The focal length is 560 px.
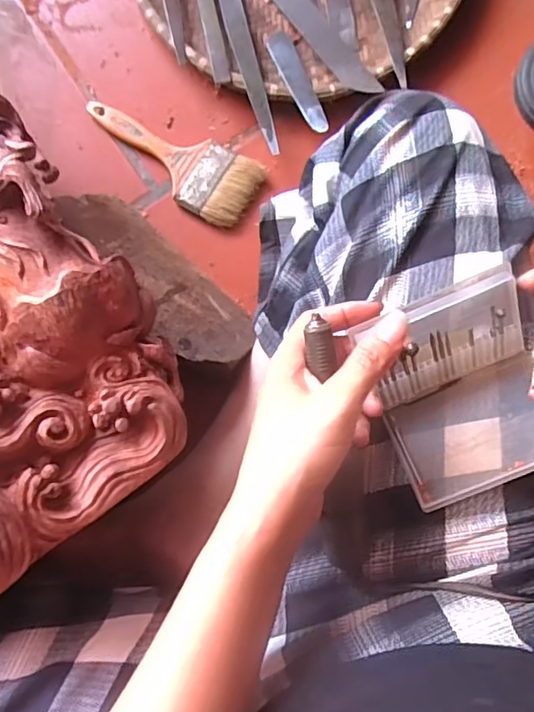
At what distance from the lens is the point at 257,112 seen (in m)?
0.51

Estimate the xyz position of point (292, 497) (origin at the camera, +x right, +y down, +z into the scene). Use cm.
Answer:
(1.2, 6.8, 26.9)

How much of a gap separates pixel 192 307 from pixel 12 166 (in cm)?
17.6

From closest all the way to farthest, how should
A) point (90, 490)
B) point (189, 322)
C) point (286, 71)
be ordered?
point (90, 490)
point (189, 322)
point (286, 71)

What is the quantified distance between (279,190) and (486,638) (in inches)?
15.90

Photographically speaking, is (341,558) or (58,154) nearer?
(341,558)

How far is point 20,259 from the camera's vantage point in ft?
1.07

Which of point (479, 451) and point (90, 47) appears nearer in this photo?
point (479, 451)

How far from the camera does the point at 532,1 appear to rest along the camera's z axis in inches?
21.21

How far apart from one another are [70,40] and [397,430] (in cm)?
48.7

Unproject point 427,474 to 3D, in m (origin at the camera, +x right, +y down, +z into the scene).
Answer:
(0.097, 0.072, 0.338)

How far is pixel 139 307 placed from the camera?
342 millimetres

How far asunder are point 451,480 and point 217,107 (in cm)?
40.8

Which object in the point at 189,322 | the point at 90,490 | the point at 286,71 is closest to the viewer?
the point at 90,490

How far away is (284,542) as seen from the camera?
275 millimetres

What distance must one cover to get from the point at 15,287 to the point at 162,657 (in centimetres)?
21.7

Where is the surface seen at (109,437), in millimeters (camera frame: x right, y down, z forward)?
(-91, 47, 325)

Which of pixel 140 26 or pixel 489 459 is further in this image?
pixel 140 26

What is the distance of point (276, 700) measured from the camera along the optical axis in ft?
0.95

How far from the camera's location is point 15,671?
1.134ft

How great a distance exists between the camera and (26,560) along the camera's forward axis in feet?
0.94

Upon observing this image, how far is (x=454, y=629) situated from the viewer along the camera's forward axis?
306 mm

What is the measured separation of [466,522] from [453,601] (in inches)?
1.76
